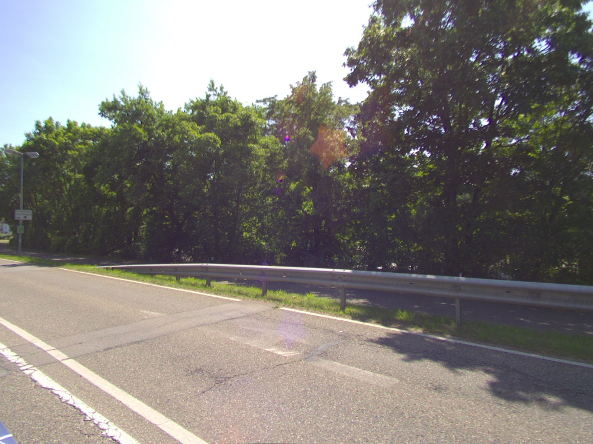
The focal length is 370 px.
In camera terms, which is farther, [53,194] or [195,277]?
[53,194]

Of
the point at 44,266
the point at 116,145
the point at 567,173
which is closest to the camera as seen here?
the point at 567,173

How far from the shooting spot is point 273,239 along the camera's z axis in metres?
17.9

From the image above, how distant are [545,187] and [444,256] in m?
2.92

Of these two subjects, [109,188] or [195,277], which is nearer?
[195,277]

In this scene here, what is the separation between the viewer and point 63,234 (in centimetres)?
3229

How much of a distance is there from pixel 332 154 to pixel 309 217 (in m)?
2.50

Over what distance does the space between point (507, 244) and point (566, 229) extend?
1295 millimetres

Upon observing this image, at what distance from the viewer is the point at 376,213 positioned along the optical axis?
40.8 ft

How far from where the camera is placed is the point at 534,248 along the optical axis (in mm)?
9646

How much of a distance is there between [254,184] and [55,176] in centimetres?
2572

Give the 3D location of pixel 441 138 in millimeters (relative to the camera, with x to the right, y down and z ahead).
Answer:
(3892, -2203, 10319)

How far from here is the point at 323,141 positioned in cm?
1384

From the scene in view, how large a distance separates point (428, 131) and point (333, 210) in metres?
5.91

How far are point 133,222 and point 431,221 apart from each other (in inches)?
722

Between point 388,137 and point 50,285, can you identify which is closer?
point 50,285

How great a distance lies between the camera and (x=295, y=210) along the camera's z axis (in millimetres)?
14708

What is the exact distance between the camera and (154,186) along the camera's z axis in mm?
19499

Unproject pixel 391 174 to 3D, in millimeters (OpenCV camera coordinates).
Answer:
(2791, -1383, 11238)

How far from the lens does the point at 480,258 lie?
10.7m

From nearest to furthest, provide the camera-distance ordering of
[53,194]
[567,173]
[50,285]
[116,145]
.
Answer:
1. [50,285]
2. [567,173]
3. [116,145]
4. [53,194]

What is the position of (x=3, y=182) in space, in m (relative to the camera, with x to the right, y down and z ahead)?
(-29.14, -3.85, 34.72)

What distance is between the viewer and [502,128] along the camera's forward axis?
31.1ft
